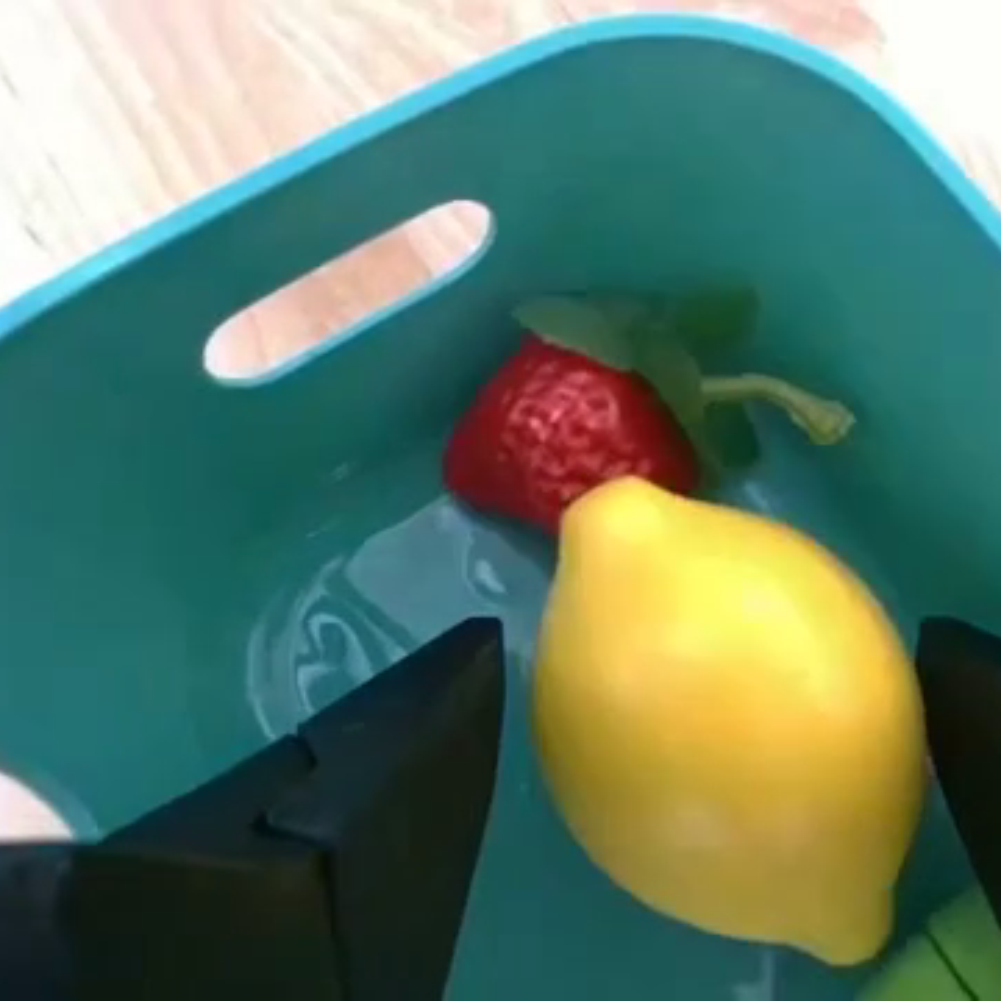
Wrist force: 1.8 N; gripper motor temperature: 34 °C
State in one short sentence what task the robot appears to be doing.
The gripper seems to be picking up or putting down a piece of fruit in a bin.
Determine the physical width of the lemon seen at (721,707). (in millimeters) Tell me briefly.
Looks like 44 millimeters.
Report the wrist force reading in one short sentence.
The wrist force reading is 1.8 N.
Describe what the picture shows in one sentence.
Two black gripper fingers reach into a teal plastic bin on a light wood-grain surface, with a lemon between them, a strawberry with green leaves behind it, and part of a green object in the lower right corner.
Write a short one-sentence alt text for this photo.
A yellow lemon sits between black gripper fingers in a teal bin, next to a red strawberry.
